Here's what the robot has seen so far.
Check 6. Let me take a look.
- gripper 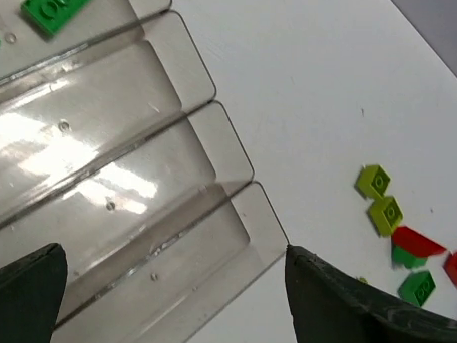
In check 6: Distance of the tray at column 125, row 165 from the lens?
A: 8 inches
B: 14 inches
B: 14 inches
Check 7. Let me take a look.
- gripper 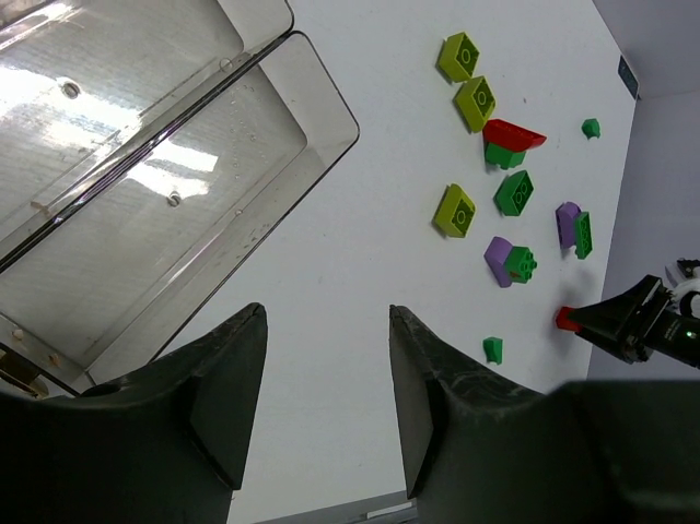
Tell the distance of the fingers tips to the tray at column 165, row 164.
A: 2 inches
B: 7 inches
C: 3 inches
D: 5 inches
B: 7 inches
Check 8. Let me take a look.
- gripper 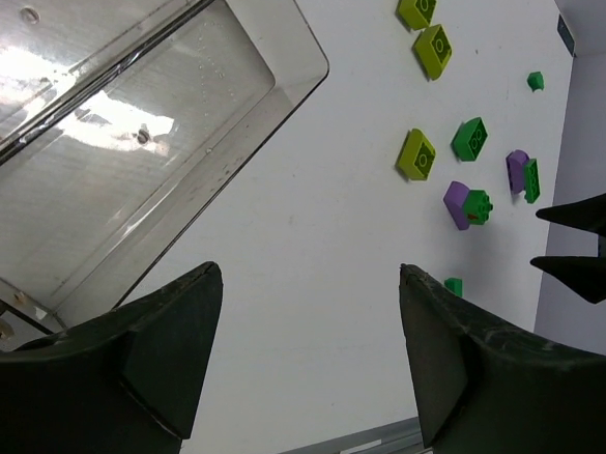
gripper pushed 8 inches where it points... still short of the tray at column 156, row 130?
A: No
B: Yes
A: No
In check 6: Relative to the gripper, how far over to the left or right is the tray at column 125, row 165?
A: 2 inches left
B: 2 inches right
A: 2 inches left
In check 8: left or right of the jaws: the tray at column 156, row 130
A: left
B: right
A: left
